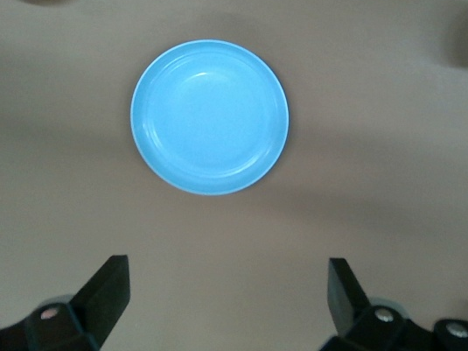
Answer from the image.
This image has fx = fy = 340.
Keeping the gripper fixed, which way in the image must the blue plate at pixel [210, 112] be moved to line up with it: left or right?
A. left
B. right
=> B
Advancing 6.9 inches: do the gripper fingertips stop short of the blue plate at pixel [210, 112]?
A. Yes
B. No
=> A
